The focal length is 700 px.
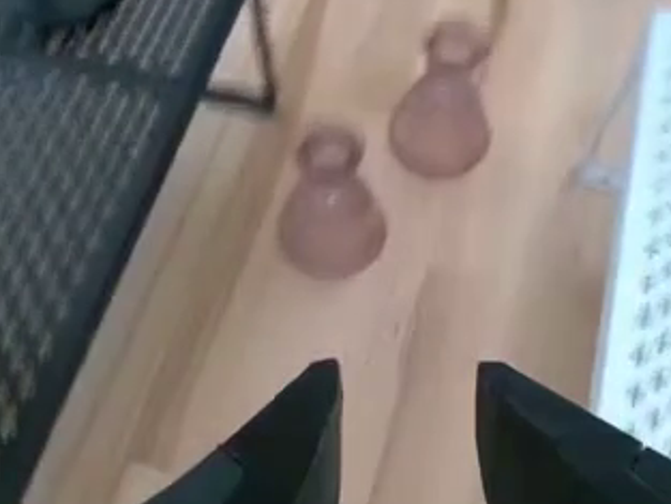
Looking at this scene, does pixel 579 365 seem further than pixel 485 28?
No

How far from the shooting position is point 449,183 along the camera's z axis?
1.527 ft

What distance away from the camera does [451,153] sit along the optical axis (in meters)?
0.460

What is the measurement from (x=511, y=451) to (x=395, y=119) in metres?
0.408

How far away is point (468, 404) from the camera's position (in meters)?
0.400

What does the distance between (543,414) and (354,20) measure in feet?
1.600

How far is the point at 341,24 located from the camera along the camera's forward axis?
528mm

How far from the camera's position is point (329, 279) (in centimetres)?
43.6

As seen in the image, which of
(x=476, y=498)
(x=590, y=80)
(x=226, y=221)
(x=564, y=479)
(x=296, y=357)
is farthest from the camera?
(x=590, y=80)

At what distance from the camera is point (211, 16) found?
0.351 m

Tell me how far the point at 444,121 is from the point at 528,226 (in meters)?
0.087

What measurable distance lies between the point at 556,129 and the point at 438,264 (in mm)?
136

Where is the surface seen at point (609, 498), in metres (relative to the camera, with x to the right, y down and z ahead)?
(0.025, 0.023, 0.062)

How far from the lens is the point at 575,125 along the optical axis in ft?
1.590

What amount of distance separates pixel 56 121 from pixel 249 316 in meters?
0.162

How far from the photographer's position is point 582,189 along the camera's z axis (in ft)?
1.516

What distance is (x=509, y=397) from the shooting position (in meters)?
0.088

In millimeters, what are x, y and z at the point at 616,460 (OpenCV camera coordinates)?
(29, 22, 70)

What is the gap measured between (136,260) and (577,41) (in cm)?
35.4

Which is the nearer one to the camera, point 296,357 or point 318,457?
point 318,457

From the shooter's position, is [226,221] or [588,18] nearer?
[226,221]

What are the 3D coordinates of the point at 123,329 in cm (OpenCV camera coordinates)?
(-12.9, 4.7, 42.4)

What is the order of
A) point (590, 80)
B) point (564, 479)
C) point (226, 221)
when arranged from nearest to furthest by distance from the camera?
point (564, 479), point (226, 221), point (590, 80)
